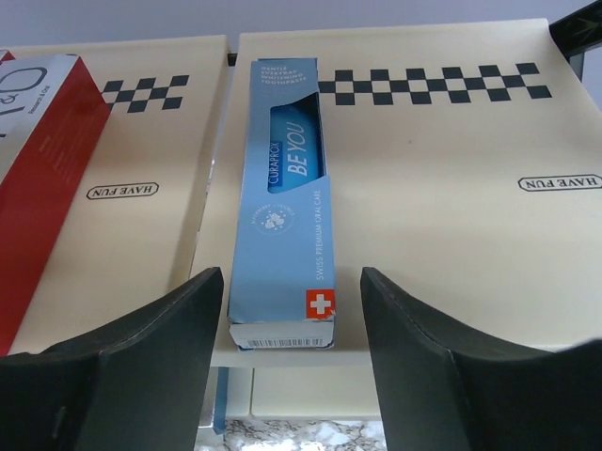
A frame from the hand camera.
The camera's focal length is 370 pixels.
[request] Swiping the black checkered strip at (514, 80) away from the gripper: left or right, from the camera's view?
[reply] right
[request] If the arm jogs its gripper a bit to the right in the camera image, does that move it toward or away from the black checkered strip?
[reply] toward
